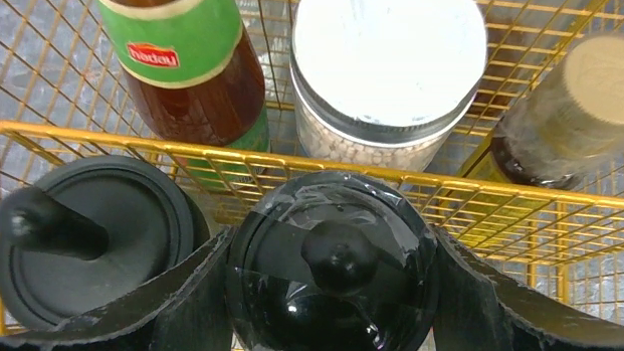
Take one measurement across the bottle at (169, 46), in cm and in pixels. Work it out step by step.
Actual size ≈ 3.9 cm
Endpoints: (122, 65), (241, 19)
Size in pixels = √((241 - 122)² + (65 - 19)²) = 128 px
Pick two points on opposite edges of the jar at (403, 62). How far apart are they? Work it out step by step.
Actual size ≈ 5.3 cm
Endpoints: (291, 49), (481, 72)
Size in pixels = √((481 - 291)² + (72 - 49)²) = 191 px
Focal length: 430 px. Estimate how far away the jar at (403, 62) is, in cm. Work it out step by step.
Depth = focal length × actual size / size in pixels = 430 × 5.3 / 191 = 11.9 cm
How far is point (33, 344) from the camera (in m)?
0.044
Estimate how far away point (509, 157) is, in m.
0.156
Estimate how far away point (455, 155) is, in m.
0.307
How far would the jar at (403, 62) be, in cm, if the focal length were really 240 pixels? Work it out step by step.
Depth = focal length × actual size / size in pixels = 240 × 5.3 / 191 = 6.7 cm
